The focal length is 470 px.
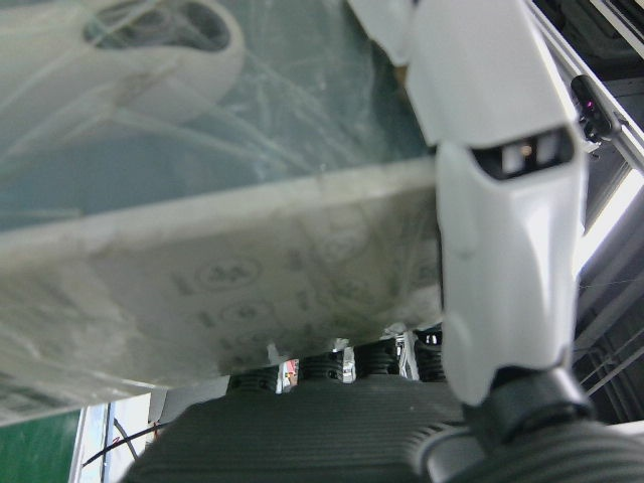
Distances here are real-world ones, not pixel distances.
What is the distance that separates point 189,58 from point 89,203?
3.8 centimetres

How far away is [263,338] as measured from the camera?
12.4 centimetres

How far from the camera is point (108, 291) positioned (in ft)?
0.319

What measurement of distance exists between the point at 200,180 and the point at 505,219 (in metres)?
0.056

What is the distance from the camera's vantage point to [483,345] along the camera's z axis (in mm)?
78

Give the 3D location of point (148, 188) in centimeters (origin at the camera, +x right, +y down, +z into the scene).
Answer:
(-3.4, -1.1, 9.2)

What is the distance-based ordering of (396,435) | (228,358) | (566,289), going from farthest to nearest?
(228,358)
(396,435)
(566,289)

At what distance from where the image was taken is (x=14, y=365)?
4.73 inches

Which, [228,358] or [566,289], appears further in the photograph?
[228,358]

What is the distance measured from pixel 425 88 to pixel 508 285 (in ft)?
0.118

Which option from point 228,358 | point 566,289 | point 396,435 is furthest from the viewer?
point 228,358

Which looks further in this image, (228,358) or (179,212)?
(228,358)

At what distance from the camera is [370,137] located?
0.295ft

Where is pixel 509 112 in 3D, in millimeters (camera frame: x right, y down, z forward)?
(28, -20, 71)

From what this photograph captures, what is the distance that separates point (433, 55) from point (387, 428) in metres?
0.074

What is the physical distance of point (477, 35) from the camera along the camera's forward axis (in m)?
0.076

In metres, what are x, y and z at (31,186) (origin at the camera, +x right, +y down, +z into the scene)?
(-0.060, -0.012, 0.095)

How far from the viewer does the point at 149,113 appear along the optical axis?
9.9 centimetres

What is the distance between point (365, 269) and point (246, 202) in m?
0.032

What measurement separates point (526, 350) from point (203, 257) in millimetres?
60

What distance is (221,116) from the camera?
97 mm

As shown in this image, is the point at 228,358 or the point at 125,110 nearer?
the point at 125,110

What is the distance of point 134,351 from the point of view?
12.2 cm
